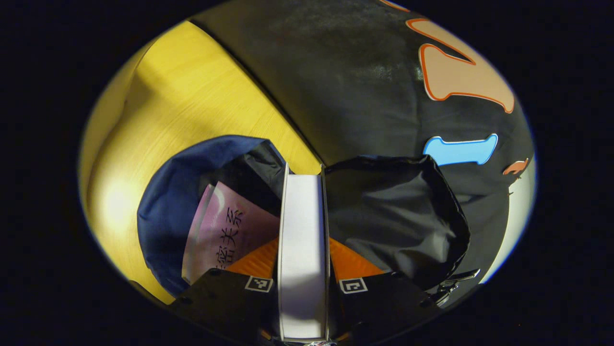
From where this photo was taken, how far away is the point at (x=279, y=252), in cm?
10cm
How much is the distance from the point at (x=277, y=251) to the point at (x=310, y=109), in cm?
31cm
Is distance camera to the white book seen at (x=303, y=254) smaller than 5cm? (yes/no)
No
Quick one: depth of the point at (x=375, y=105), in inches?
10in
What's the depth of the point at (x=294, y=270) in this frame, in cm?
10cm
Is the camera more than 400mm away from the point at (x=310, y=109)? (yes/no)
No
